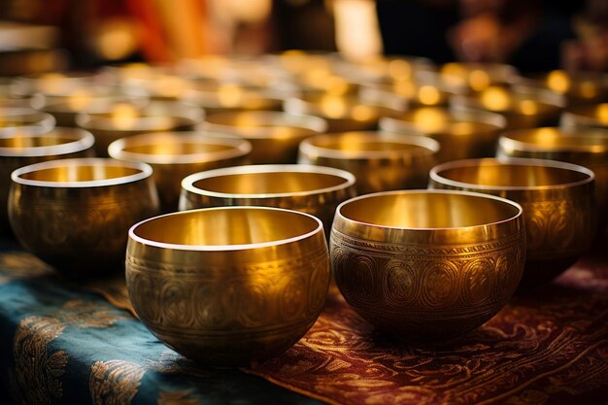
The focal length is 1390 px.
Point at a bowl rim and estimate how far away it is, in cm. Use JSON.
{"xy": [223, 247], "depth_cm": 87.1}
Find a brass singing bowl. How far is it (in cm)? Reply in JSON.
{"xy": [227, 281], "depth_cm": 86.8}
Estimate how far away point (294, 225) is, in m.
0.979
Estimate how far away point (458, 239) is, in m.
0.913
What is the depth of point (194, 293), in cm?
87.1
